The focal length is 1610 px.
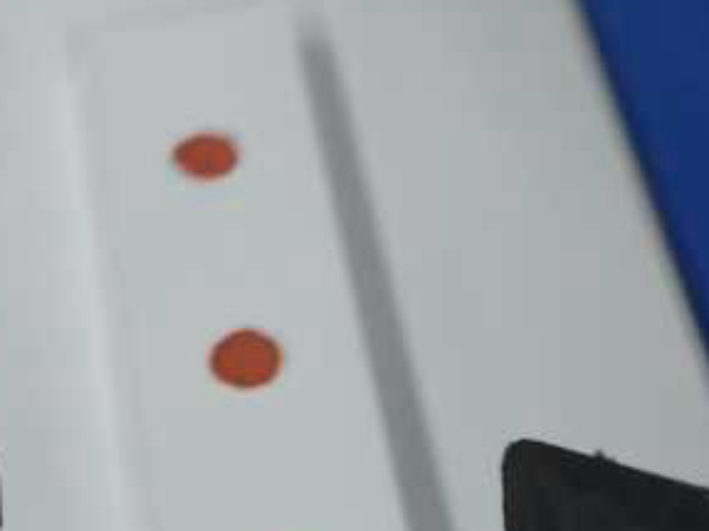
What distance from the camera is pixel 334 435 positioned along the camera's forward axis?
0.361m

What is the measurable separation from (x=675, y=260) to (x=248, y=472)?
0.434 ft

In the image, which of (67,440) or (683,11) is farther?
(683,11)

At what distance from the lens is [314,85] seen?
17.32 inches

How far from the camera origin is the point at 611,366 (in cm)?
39.3

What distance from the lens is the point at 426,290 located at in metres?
0.405

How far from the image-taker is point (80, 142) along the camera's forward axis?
1.404ft

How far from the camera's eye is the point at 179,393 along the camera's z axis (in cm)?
36.7

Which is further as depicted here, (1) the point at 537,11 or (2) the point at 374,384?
(1) the point at 537,11

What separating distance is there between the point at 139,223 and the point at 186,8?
8.5 centimetres

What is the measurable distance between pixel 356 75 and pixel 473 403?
10.5 cm

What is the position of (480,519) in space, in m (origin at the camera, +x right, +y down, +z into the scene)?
(0.029, 0.059, 0.370)

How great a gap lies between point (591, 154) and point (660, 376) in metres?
0.068

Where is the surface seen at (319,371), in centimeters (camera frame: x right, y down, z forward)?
(-0.8, 2.5, 37.0)

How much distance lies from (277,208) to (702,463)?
118 millimetres

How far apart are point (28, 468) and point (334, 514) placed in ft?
0.259

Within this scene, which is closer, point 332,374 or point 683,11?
point 332,374

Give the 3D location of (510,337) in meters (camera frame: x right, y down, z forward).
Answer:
(0.038, 0.018, 0.398)

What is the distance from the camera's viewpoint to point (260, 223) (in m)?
0.394

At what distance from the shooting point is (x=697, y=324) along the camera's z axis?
40.8 cm

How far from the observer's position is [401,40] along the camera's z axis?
449 mm
